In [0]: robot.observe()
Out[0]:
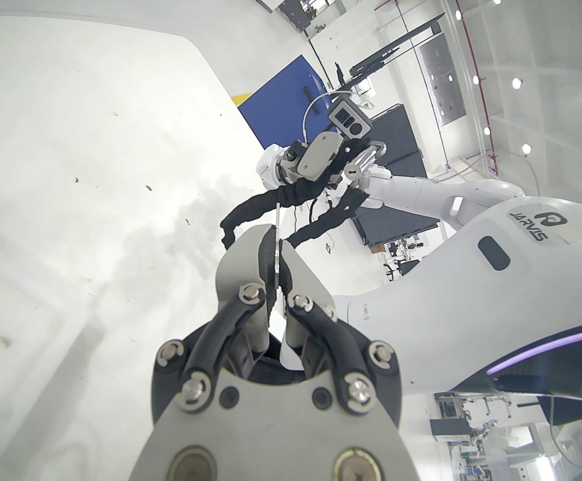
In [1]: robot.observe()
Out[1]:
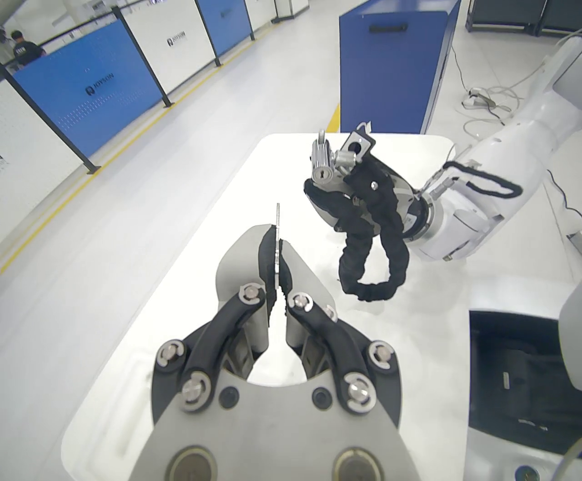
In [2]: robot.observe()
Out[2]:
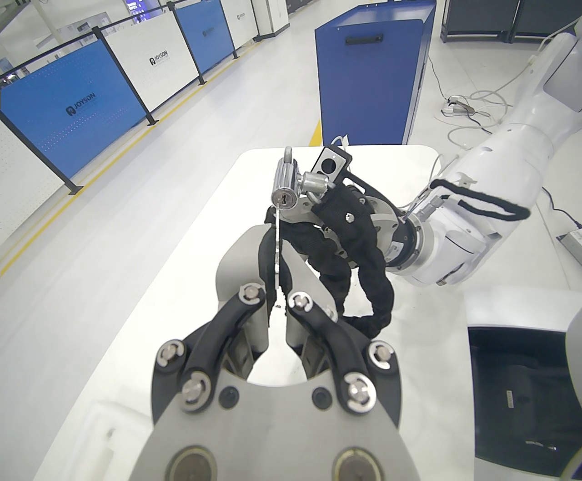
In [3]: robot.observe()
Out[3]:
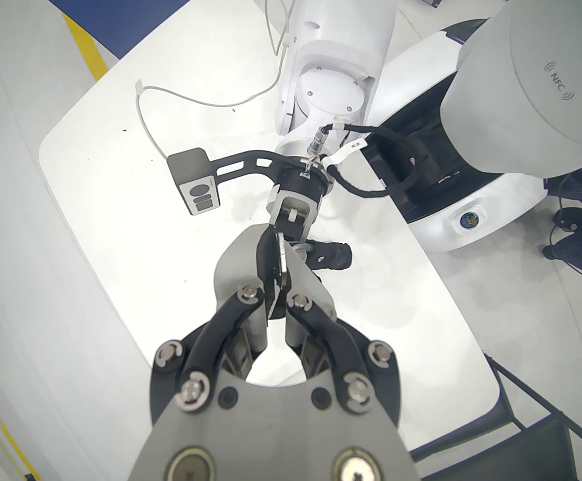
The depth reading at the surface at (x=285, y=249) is 12.5 cm.
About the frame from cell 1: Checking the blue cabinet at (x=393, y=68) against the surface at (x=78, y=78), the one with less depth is the blue cabinet at (x=393, y=68).
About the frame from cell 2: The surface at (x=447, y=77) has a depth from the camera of 214.2 cm.
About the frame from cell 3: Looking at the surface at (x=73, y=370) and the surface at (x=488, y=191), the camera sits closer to the surface at (x=488, y=191).
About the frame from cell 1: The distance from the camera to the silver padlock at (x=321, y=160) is 19.4 cm.
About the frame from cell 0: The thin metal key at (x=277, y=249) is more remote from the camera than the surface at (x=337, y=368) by 5.6 cm.
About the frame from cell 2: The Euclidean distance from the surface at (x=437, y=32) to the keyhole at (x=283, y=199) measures 504.7 cm.
